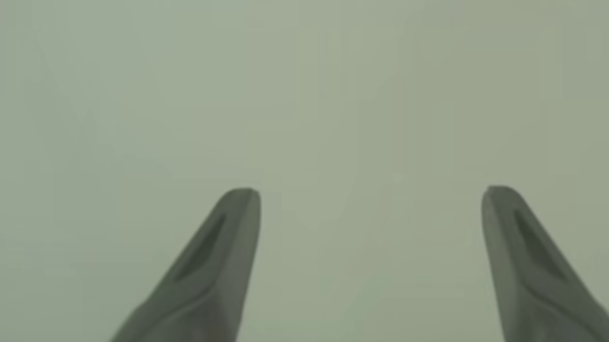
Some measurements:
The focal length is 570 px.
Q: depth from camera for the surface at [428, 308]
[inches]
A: 21.9
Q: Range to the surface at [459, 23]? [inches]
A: 18.8
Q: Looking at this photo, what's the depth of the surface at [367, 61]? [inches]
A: 19.4
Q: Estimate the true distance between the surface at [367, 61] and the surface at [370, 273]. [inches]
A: 8.0
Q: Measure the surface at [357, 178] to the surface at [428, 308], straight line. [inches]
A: 6.1
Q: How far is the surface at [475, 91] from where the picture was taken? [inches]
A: 19.5
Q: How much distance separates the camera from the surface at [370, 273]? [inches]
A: 21.6
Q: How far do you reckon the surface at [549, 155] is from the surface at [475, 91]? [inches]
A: 3.8
